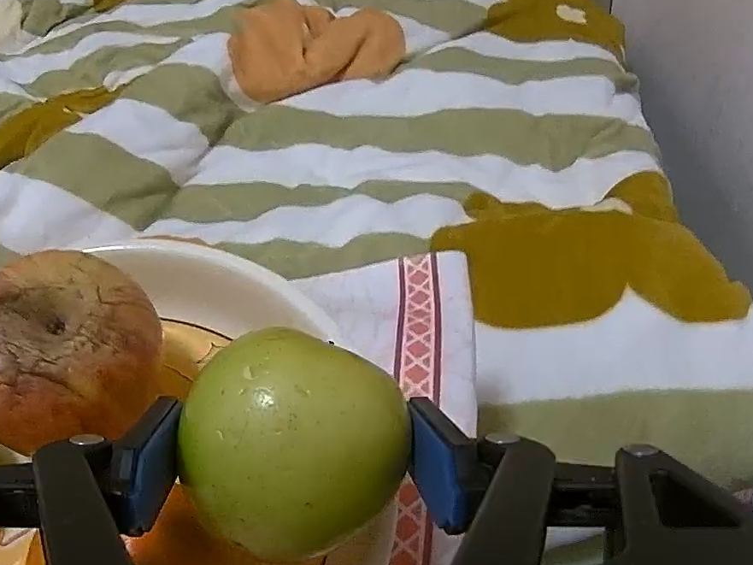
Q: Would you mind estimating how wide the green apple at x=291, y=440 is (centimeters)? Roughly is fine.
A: Side to side, the width of the green apple at x=291, y=440 is about 4 centimeters.
